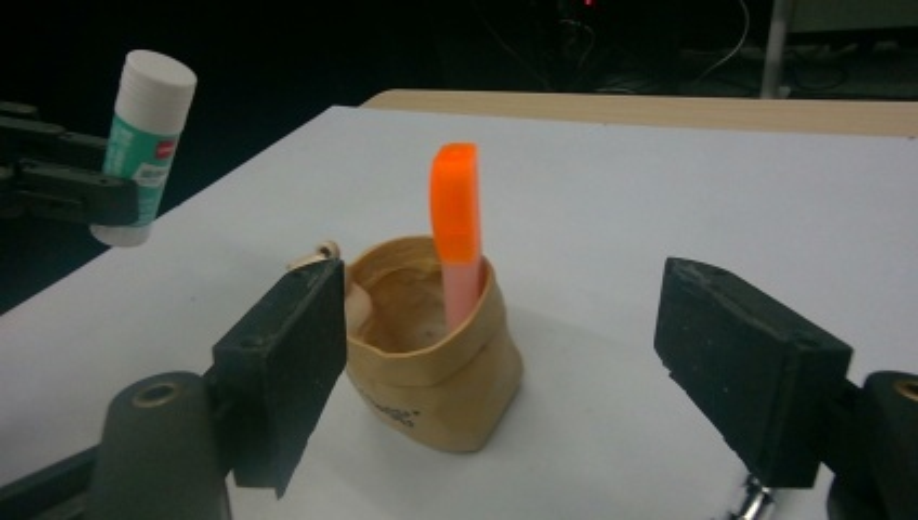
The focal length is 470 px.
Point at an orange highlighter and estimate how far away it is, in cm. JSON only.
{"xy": [457, 217], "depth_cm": 17.0}
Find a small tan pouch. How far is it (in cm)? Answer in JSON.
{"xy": [434, 375], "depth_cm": 17.6}
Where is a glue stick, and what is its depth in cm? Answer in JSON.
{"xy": [139, 139], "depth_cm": 20.2}
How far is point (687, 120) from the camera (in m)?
0.419
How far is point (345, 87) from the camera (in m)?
1.587
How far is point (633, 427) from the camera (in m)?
0.204
